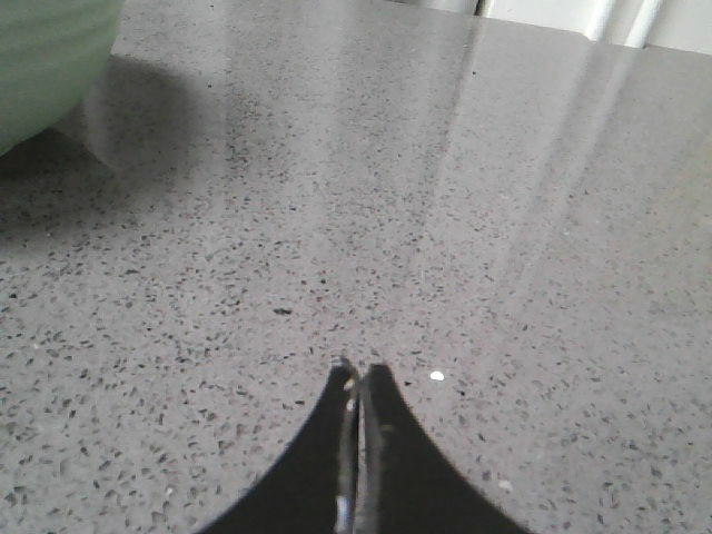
Before approaching the green bowl at [50, 56], the arm must first move 10.3 centimetres left and 6.9 centimetres up.
The gripper's remaining advance to be level with the green bowl at [50, 56] is 9.9 centimetres.
